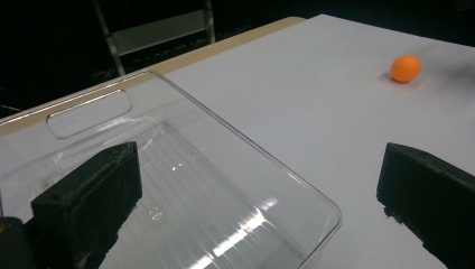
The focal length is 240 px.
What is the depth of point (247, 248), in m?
0.21
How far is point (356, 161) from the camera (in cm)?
27.4
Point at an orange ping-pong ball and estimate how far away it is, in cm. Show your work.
Pixel: (406, 66)
Endpoints: (396, 59), (413, 77)
Size in the image = sqrt((413 - 396)^2 + (77 - 59)^2) = 25 px
Real size ≈ 3.7 cm
Distance = focal length * real size / size in the image = 240 * 3.7 / 25 = 35.5 cm
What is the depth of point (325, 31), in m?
0.58
